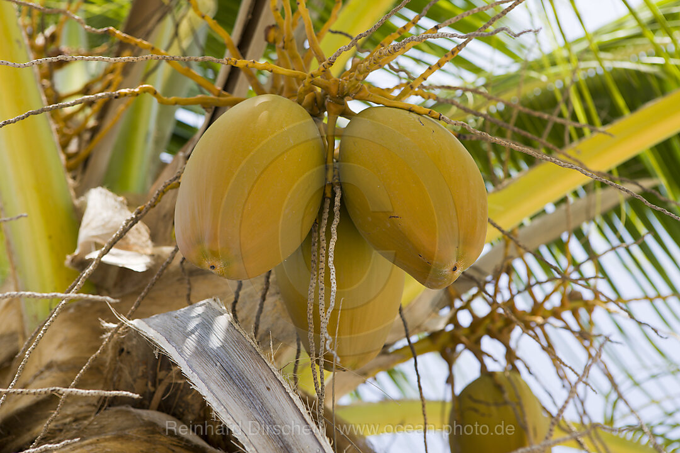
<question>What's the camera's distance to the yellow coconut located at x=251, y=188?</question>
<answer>~1.071 meters</answer>
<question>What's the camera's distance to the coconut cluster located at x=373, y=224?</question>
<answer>~1.131 meters</answer>
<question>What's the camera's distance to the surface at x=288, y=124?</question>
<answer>~1.113 meters</answer>
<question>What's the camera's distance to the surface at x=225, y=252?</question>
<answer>~1.078 meters</answer>
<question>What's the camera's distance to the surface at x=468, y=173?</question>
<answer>~1.119 meters</answer>
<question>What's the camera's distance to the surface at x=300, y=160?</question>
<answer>~1.103 meters</answer>
